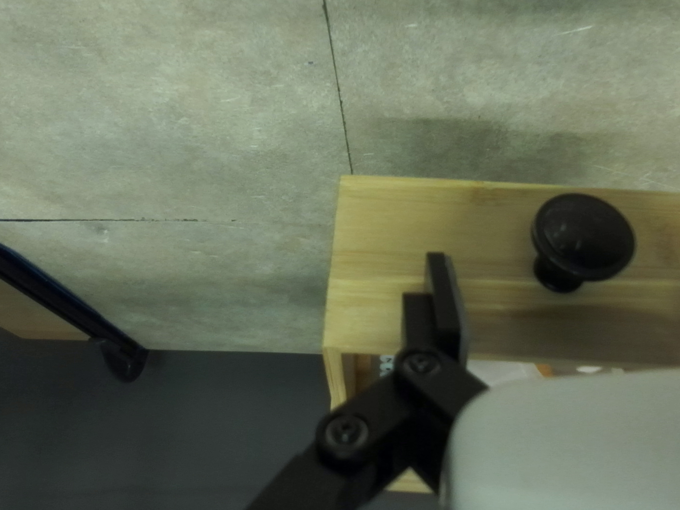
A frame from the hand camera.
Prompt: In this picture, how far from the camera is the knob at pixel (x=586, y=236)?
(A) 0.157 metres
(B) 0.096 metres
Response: (A)

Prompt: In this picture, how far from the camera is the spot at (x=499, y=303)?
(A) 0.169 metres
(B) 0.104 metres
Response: (A)

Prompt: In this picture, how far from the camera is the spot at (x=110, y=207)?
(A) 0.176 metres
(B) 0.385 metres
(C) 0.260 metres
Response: (B)

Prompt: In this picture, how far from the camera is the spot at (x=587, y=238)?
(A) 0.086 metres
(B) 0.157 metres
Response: (B)

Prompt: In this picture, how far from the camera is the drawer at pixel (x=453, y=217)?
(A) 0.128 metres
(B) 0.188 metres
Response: (B)

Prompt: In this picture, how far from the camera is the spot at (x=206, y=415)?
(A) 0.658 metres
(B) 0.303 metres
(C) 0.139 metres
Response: (A)

